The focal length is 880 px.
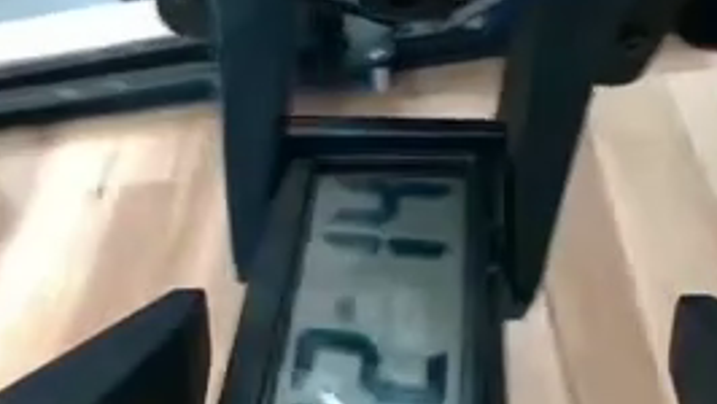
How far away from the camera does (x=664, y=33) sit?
0.168 m

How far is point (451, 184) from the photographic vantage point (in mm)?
131

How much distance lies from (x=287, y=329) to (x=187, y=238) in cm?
42.1

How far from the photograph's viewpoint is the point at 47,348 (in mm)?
470

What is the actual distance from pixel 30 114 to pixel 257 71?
571 millimetres

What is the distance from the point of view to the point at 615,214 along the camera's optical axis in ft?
1.527

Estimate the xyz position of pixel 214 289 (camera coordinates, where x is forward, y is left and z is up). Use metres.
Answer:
(0.479, 0.079, -0.048)

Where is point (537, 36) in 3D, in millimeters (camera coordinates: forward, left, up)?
(139, -29, 26)

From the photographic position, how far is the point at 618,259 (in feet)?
1.444

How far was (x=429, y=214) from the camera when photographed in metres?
0.126

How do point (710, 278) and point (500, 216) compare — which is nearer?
point (500, 216)

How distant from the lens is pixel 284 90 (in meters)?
0.137

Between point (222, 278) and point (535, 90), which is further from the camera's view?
point (222, 278)

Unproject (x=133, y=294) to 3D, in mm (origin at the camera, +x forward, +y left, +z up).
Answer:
(491, 127, -52)

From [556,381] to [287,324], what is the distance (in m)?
0.302

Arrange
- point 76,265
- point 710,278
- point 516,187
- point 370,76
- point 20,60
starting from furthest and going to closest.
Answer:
point 20,60 > point 370,76 > point 76,265 > point 710,278 > point 516,187

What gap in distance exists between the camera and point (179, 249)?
0.514 meters

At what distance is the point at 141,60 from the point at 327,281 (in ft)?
1.962

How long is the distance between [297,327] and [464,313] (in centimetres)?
2.1

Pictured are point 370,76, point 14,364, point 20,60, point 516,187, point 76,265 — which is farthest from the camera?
point 20,60

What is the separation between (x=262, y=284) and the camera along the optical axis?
0.383 feet

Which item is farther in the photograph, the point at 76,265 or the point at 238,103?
the point at 76,265

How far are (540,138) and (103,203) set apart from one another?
1.556 ft
